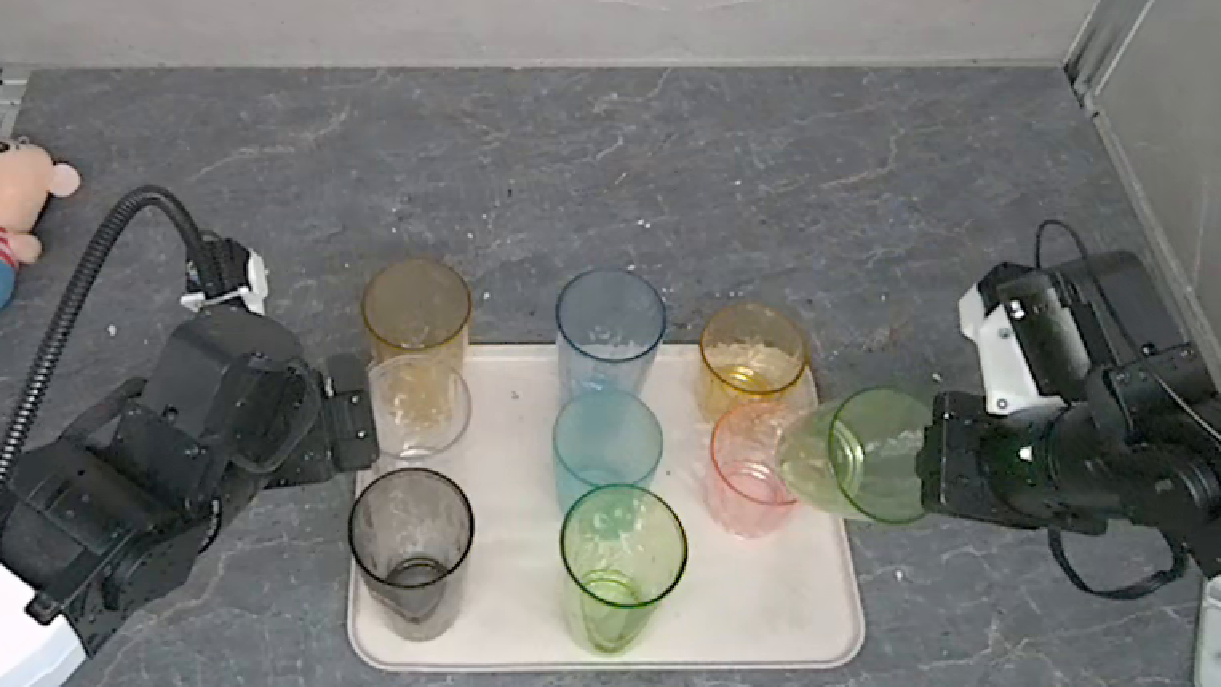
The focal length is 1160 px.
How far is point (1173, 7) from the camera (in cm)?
116.8
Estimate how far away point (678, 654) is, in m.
0.85
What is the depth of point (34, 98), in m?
1.22
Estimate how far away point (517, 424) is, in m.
0.97
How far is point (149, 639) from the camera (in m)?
0.86
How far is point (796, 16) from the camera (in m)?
1.22
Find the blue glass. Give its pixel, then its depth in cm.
(611, 320), 86.5 cm
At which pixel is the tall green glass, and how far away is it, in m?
(616, 555), 0.767 m
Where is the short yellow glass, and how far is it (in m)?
(759, 352), 0.956 m
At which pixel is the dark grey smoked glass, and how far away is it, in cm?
(408, 556), 88.7 cm
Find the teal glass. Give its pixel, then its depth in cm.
(598, 438), 96.3 cm
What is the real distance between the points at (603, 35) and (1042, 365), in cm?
72.6
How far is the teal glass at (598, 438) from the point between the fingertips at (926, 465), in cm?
29.0
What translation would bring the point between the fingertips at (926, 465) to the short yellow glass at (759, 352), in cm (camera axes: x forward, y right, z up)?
21.3, -5.5, 3.9
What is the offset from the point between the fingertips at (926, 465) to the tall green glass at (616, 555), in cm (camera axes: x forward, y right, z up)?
2.4, -19.5, -6.5
